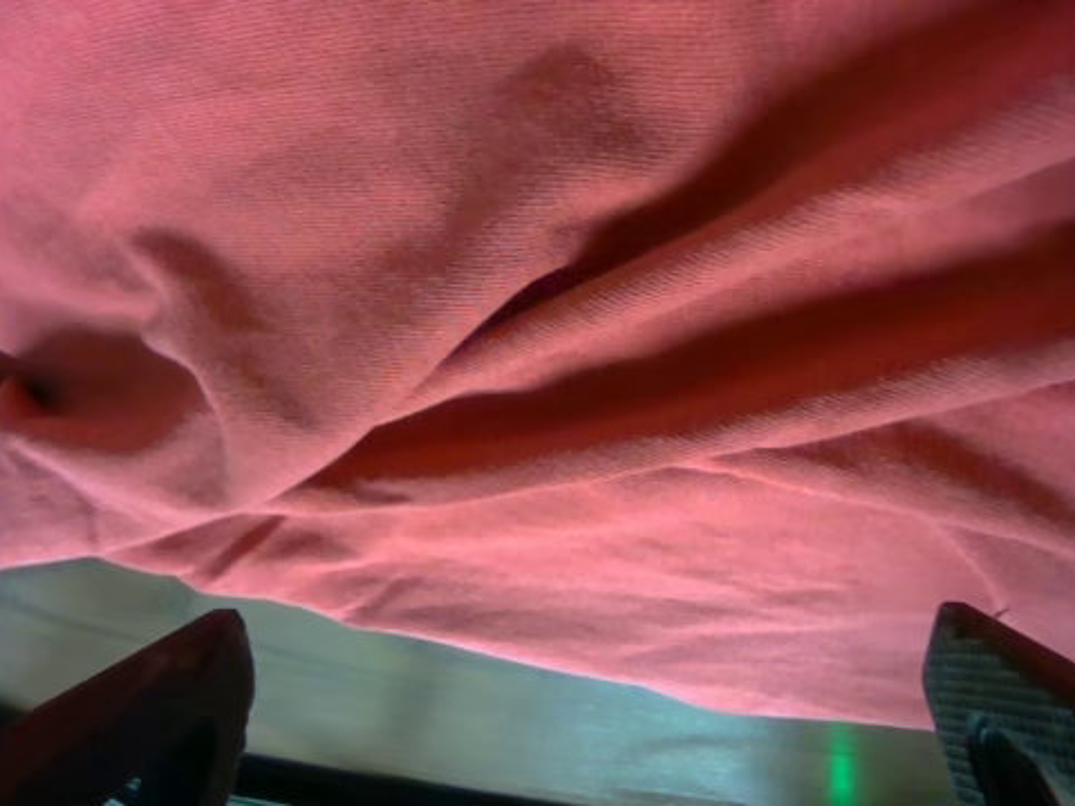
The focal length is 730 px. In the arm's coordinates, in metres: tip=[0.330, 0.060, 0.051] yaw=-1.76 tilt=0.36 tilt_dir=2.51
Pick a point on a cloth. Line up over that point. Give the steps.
Cloth: pixel (612, 339)
Spot straight below the gripper: (634, 370)
Offset right in the image ≈ -0.004 m
Offset up in the image ≈ 0.006 m
Image right, in the arm's axes = (cos(yaw), sin(yaw)) = (cos(-1.76), sin(-1.76)) = (-0.188, -0.982)
Image up, in the arm's axes = (-sin(yaw), cos(yaw)) = (0.982, -0.188)
Move = offset right × image right + offset up × image up = -0.004 × (-0.188, -0.982) + 0.006 × (0.982, -0.188) = (0.007, 0.003) m
New position = tip + move = (0.330, 0.060) + (0.007, 0.003) = (0.337, 0.063) m
Distance to move = √(0.007² + 0.003²) = 0.008 m
Lined up already (within 0.02 m)? 0.008 < 0.02, so yes
